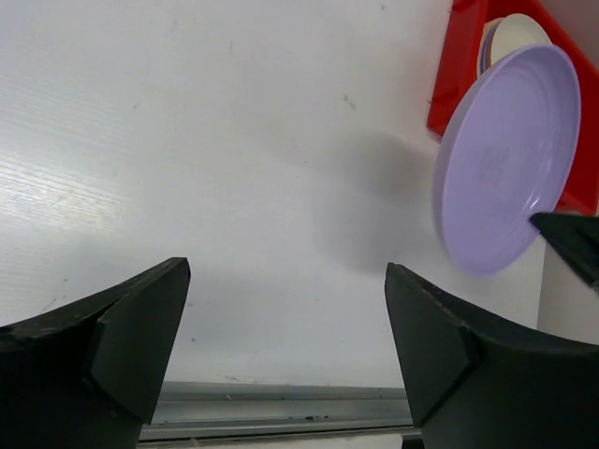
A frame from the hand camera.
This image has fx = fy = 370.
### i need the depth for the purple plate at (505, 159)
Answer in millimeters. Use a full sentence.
Seen from the camera, the purple plate at (505, 159) lies at a depth of 341 mm.

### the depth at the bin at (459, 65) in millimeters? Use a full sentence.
The distance between the lens and the bin at (459, 65) is 552 mm.

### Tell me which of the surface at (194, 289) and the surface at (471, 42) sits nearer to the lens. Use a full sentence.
In the comparison between the surface at (194, 289) and the surface at (471, 42), the closer to the camera is the surface at (194, 289).

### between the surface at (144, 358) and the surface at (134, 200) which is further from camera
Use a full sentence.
Comparing the surface at (144, 358) with the surface at (134, 200), the object at greater depth is the surface at (134, 200).

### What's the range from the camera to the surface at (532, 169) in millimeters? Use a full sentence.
The camera is separated from the surface at (532, 169) by 365 mm.

